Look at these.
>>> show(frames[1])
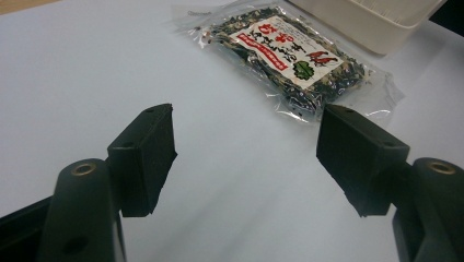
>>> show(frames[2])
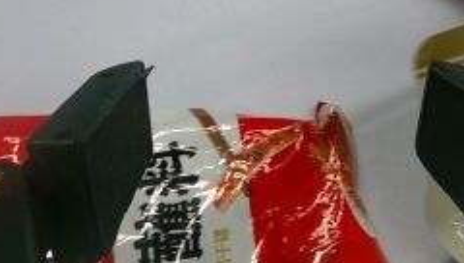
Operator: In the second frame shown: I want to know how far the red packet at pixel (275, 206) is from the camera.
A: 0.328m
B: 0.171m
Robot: B
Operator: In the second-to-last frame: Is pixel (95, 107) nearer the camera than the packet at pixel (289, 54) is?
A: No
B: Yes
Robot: B
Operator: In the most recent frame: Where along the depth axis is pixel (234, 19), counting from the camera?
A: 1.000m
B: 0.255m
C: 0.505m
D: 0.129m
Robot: B
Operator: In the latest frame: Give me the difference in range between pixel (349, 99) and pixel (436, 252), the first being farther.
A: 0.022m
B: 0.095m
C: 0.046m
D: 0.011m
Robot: C
